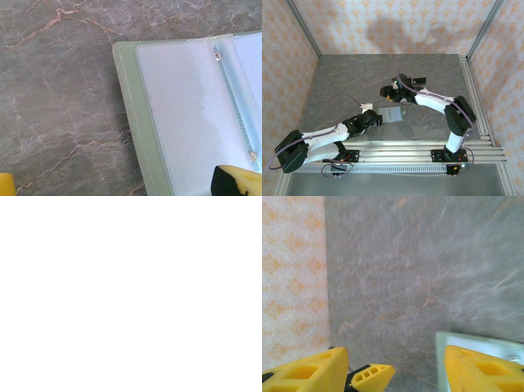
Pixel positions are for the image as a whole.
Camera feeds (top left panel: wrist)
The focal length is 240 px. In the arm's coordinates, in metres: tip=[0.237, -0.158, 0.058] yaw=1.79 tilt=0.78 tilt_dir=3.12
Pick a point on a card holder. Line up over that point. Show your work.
Card holder: pixel (210, 120)
Spot straight below the gripper: (94, 173)
Gap right in the picture ~ 0.071 m
Gap up in the picture ~ 0.031 m
Picture right, in the arm's axes = (cos(yaw), sin(yaw)) = (cos(1.79), sin(1.79)) = (-0.217, 0.976)
Picture up, in the arm's axes = (-sin(yaw), cos(yaw)) = (-0.976, -0.217)
Move = gap right * picture right + gap up * picture up = 0.071 * (-0.217, 0.976) + 0.031 * (-0.976, -0.217) = (-0.046, 0.063) m
New position = tip + move = (0.237, -0.158) + (-0.046, 0.063) = (0.191, -0.095) m
Length of the move = sqrt((-0.046)**2 + 0.063**2) = 0.078 m
Lined up already (within 0.02 m)? 0.078 >= 0.02, so no
